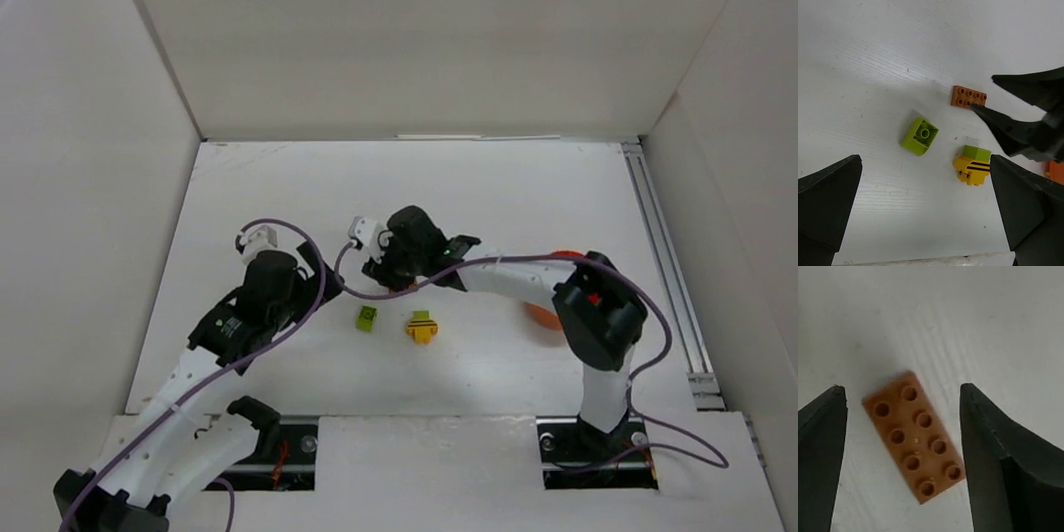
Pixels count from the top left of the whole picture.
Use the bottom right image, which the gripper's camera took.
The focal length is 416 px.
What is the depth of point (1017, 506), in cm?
6.3
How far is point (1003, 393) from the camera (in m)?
0.230
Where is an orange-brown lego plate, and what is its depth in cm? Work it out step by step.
Position in the image: (915, 436)
Edge pixels: (886, 385), (945, 490)
Size in the image = √((945 − 886)² + (490 − 385)²) = 120 px
Actual size ≈ 6.5 cm
Depth = focal length × actual size ÷ size in the image = 416 × 6.5 ÷ 120 = 22.5 cm
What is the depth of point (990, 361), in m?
0.228
